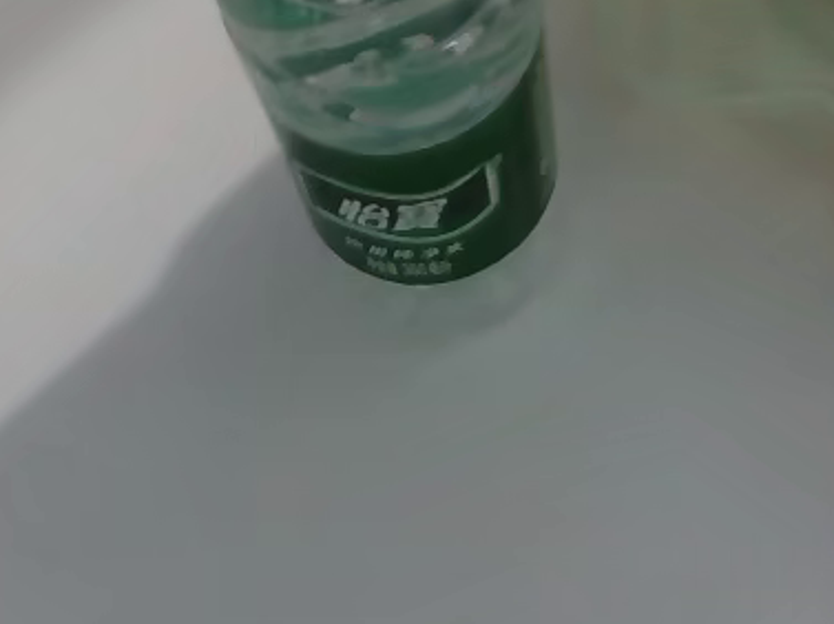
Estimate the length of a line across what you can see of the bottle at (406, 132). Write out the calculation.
True span ~ 5.8 cm
Edges: (277, 132), (551, 132)
Span in the image = 551 - 277 = 274 px
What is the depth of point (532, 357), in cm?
32.3
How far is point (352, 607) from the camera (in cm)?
31.0
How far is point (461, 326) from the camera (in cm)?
32.8
